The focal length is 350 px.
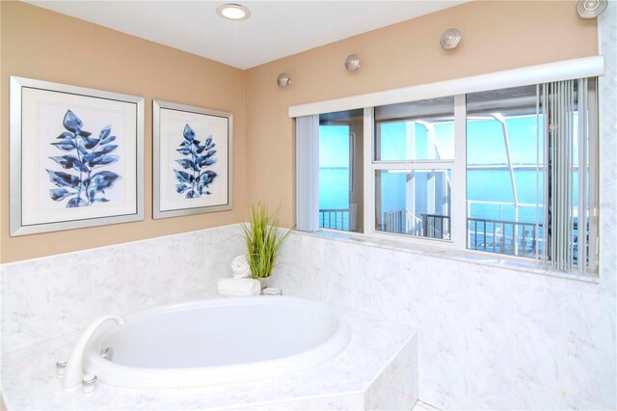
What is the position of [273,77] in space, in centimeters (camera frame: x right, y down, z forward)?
(-31, -112, 309)

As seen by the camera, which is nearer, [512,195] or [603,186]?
[603,186]

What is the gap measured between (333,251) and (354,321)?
0.56 m

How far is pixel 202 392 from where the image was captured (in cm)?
164

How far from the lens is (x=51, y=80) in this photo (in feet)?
6.97

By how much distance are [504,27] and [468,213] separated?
109cm

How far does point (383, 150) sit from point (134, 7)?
6.09ft

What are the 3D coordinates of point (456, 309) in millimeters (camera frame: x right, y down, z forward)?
(905, 633, 2148)

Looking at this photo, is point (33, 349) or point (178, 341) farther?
point (178, 341)

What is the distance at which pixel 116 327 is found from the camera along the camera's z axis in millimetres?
2232

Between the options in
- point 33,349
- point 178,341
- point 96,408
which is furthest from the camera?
point 178,341

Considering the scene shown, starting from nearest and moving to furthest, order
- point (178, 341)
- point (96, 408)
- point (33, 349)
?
1. point (96, 408)
2. point (33, 349)
3. point (178, 341)

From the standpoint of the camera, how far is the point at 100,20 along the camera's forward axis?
2.27m

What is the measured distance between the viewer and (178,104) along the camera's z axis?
2.77 m

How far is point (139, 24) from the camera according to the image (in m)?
2.33

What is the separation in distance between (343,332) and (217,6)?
2.10 meters

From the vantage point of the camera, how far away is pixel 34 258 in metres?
2.10

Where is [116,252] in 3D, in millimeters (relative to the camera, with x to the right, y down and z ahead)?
(-1339, 326, 2447)

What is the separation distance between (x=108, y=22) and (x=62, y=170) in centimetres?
101

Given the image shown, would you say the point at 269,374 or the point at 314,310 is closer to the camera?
the point at 269,374

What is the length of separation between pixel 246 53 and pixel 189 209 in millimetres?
1366

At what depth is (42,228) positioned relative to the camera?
6.95 ft

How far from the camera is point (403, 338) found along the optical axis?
2.21 meters
